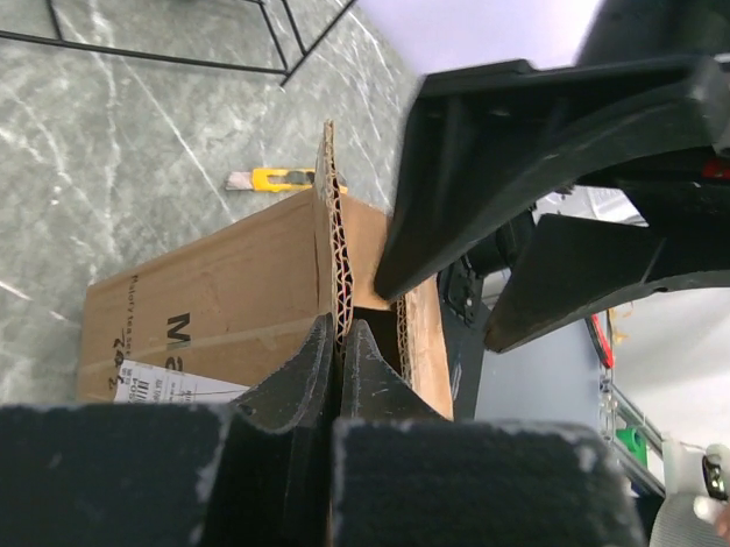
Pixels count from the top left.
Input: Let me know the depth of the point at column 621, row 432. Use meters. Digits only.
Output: 0.923
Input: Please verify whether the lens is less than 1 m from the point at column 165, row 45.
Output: Yes
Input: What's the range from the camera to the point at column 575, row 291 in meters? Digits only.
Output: 0.203
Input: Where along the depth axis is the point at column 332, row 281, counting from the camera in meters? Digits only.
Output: 0.136
